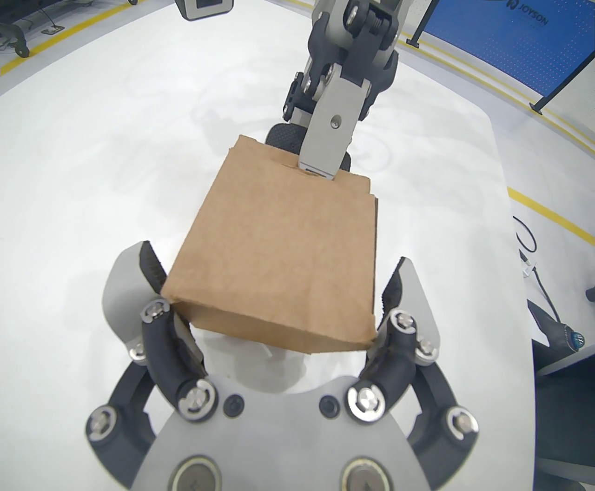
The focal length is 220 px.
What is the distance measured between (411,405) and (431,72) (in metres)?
2.714

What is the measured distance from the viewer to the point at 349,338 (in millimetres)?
83

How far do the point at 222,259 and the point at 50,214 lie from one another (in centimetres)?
16.5

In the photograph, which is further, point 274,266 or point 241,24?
point 241,24

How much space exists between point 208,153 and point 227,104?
0.080 meters

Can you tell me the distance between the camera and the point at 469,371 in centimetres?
17.4

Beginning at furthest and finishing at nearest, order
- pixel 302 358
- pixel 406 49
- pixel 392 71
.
1. pixel 406 49
2. pixel 302 358
3. pixel 392 71

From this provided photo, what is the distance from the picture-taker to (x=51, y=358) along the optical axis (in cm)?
11.7

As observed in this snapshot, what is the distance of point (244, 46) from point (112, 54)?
0.565 ft

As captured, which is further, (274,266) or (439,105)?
(439,105)

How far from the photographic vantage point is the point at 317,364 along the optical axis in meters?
0.151

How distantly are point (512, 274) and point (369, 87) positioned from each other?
0.894 ft

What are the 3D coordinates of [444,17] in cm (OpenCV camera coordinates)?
(152.8, -220.9, 188.0)

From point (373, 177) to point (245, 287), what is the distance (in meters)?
0.222

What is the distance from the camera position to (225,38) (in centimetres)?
30.6

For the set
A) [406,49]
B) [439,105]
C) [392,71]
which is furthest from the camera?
[406,49]

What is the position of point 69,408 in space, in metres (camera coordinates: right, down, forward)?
(-0.117, 0.087, 0.109)

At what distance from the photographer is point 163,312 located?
0.077m

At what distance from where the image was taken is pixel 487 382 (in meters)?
0.173

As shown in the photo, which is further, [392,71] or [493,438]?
[493,438]

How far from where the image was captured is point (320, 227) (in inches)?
4.06

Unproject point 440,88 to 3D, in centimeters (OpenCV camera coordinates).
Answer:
(30.1, -30.9, 40.3)

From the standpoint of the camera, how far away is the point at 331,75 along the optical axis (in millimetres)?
100
